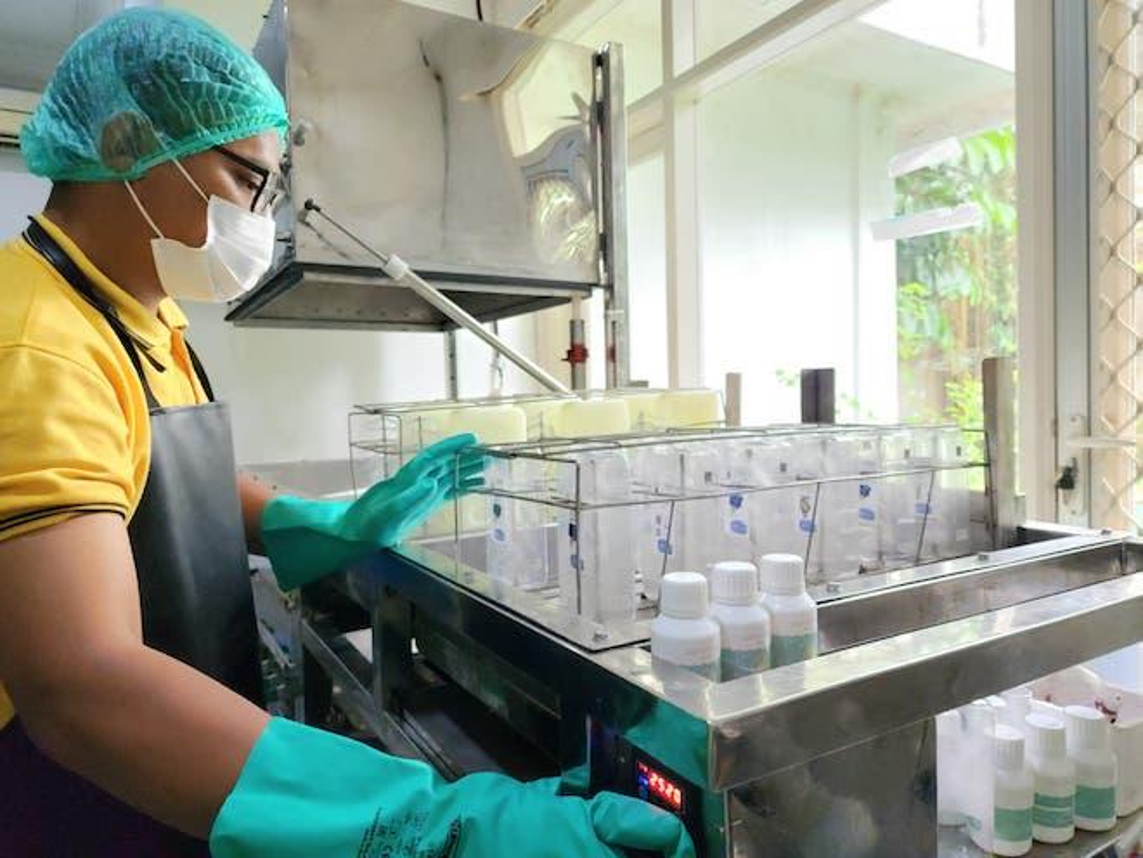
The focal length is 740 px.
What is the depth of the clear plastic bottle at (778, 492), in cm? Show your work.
Edge pixels: (773, 439), (780, 552)
True size: about 15.1 cm
Size in pixels = sqrt((780 - 773)^2 + (552 - 439)^2) = 113 px
Distance = focal length * true size / size in pixels = 740 * 15.1 / 113 = 98.9 cm
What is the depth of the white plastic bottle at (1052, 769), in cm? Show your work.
Edge pixels: (1046, 712), (1056, 844)
True size: about 13.0 cm
Size in pixels = sqrt((1056 - 1046)^2 + (844 - 712)^2) = 132 px
Distance = focal length * true size / size in pixels = 740 * 13.0 / 132 = 72.9 cm
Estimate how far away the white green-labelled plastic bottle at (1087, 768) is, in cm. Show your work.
Edge pixels: (1087, 706), (1099, 831)
True size: about 12.7 cm
Size in pixels = sqrt((1099 - 1087)^2 + (831 - 706)^2) = 126 px
Distance = focal length * true size / size in pixels = 740 * 12.7 / 126 = 74.6 cm
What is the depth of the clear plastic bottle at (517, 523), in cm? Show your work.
Edge pixels: (517, 458), (517, 589)
True size: about 18.2 cm
Size in pixels = 589 - 458 = 131 px
Distance = focal length * true size / size in pixels = 740 * 18.2 / 131 = 102.8 cm
